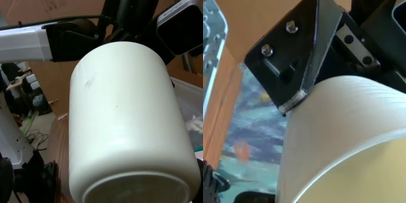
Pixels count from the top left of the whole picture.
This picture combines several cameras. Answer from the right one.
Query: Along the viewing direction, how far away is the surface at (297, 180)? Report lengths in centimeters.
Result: 8.2 centimeters.
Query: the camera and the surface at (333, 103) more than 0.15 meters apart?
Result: No.
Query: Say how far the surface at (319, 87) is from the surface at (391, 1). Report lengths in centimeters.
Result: 8.1 centimeters.
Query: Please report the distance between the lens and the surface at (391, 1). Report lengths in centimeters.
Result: 19.0 centimeters.
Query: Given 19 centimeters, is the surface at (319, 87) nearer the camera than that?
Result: Yes.
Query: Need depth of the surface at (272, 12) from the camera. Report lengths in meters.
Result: 0.820 meters.
